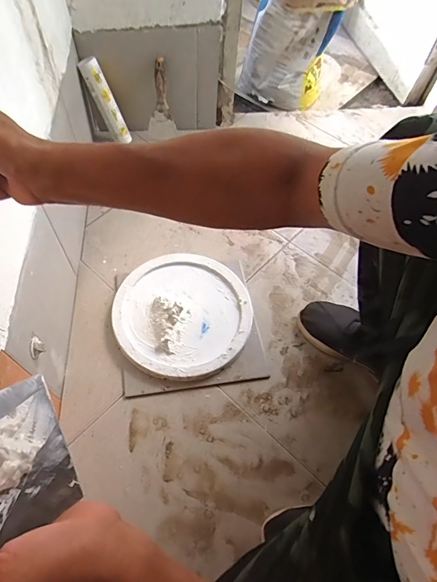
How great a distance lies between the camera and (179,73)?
1.065 metres

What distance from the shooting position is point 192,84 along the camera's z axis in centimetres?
109.9

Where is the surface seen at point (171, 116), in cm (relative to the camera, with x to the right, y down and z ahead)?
(-14.0, -50.8, 113.4)

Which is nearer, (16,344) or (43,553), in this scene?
(43,553)

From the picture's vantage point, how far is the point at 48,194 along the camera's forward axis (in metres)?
0.351

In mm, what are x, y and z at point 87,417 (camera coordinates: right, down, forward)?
(-262, 253, 715)

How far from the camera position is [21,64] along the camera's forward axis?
0.668 meters

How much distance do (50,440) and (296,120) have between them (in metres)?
1.259

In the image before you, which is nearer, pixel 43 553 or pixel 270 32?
pixel 43 553

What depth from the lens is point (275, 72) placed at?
1.282 m

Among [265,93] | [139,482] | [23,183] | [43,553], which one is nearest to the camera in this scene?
[43,553]

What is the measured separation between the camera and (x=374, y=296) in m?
0.683

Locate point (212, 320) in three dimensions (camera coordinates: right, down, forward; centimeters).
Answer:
(-1.6, 6.6, 82.8)

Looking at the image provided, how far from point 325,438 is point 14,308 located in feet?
1.994

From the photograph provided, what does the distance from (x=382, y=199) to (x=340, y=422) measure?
23.08 inches

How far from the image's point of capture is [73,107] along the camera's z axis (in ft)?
3.469

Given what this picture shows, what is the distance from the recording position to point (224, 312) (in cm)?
83.8

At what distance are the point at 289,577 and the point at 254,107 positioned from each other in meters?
1.359

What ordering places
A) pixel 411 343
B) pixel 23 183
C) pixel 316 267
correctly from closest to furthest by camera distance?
pixel 23 183, pixel 411 343, pixel 316 267

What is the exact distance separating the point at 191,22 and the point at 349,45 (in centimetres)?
94.8

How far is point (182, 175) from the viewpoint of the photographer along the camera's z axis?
0.351 meters

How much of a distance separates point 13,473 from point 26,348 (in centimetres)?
39.3

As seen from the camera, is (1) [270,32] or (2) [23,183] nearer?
(2) [23,183]
